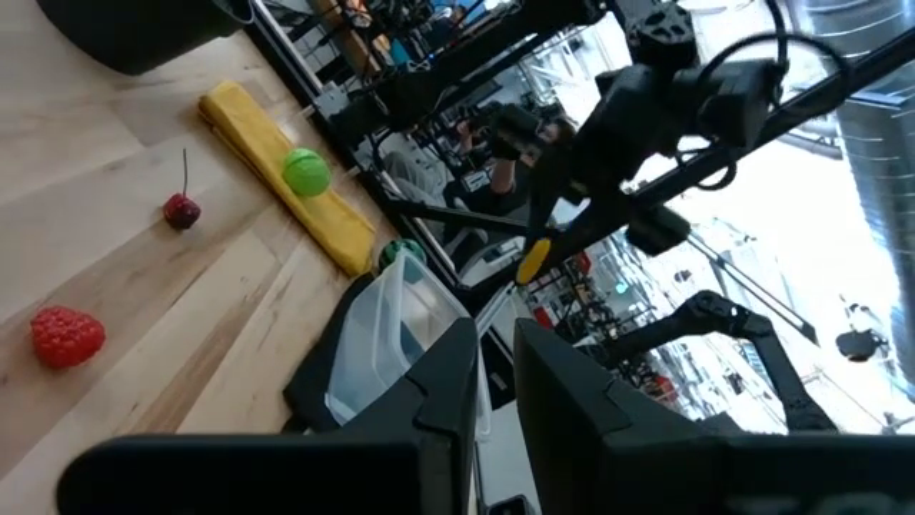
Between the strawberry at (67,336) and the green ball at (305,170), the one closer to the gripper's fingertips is the strawberry.
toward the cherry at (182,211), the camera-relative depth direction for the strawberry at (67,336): farther
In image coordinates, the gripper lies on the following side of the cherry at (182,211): right.
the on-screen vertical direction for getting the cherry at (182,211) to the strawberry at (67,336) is down
